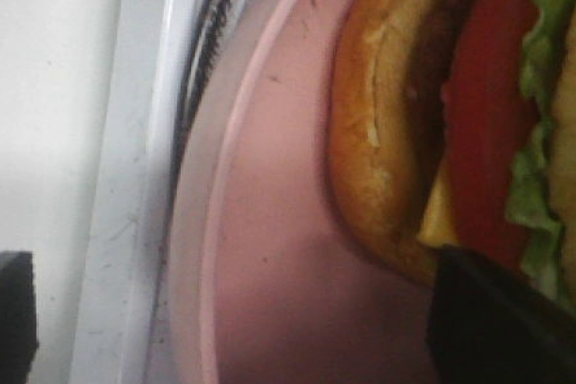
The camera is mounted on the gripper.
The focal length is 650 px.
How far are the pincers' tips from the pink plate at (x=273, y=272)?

About 5.2 centimetres.

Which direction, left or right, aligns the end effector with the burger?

Right.

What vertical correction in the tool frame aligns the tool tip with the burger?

Up: 3.0 centimetres.

